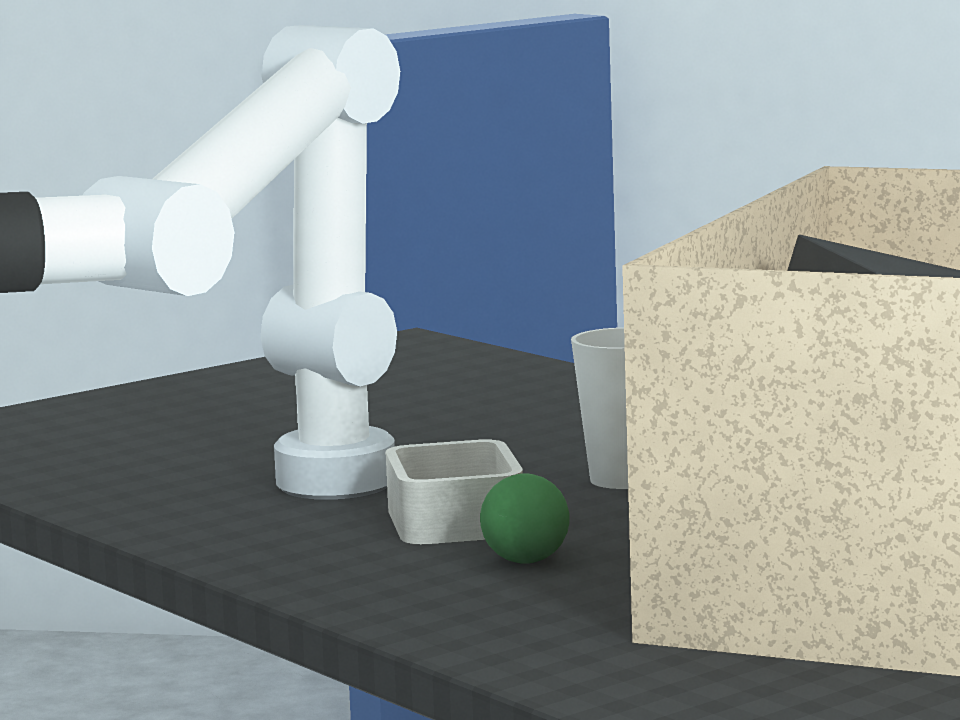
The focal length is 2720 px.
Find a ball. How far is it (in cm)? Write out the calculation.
Pixel: (524, 518)
Edges: (493, 486), (556, 549)
Size in the image = sqrt((556 - 493)**2 + (549 - 486)**2) = 89 px
Physical size ~ 5.6 cm
Distance from the camera = focal length * physical size / size in the image = 2720 * 5.6 / 89 = 171.1 cm
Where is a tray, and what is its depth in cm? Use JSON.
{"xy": [444, 498], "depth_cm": 177.3}
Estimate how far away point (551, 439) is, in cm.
204.1
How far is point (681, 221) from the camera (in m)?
4.162
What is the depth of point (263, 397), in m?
2.215
